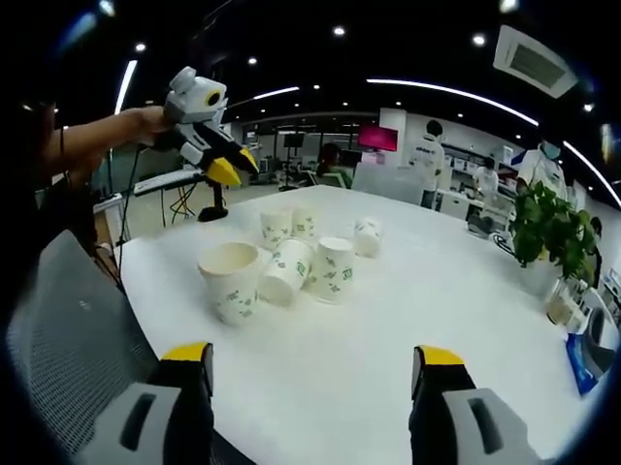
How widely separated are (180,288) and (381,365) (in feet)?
0.963

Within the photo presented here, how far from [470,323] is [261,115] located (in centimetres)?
566.7

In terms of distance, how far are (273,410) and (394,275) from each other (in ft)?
0.880

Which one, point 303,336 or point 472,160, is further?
point 472,160

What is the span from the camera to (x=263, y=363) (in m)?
0.176

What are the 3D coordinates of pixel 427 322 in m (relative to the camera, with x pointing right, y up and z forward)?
(0.156, -0.109, 0.226)

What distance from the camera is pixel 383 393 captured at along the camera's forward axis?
0.147 metres

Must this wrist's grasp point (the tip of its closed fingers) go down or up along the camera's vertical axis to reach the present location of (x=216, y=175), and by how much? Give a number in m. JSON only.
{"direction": "up", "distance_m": 0.140}

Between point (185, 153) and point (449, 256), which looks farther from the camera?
point (449, 256)

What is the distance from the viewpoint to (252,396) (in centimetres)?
14.1

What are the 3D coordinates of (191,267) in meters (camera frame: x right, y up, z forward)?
(-0.213, -0.047, 0.319)

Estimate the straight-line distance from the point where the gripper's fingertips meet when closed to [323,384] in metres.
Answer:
0.087

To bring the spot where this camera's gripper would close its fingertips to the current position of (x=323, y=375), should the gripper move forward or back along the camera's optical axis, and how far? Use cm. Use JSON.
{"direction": "forward", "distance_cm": 4.1}

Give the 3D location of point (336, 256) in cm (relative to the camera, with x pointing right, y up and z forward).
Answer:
(3.4, -2.0, 27.3)

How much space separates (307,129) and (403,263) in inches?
199.45

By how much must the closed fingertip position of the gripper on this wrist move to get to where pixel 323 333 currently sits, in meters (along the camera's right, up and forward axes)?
(0.003, -0.050, 0.088)

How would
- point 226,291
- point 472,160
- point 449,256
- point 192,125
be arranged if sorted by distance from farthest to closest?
1. point 472,160
2. point 449,256
3. point 192,125
4. point 226,291

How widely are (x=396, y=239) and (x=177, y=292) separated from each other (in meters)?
0.437

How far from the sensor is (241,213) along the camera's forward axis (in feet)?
2.194

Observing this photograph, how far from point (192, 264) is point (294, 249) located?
200 millimetres

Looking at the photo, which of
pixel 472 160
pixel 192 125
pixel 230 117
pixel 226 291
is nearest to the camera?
pixel 226 291

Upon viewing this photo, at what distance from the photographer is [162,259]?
13.17 inches

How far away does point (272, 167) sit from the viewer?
4.411 metres

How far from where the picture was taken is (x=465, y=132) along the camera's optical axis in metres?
3.254

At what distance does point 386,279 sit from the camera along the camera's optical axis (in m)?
0.307

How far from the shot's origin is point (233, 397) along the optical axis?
5.38 inches

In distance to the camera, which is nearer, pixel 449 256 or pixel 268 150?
pixel 449 256
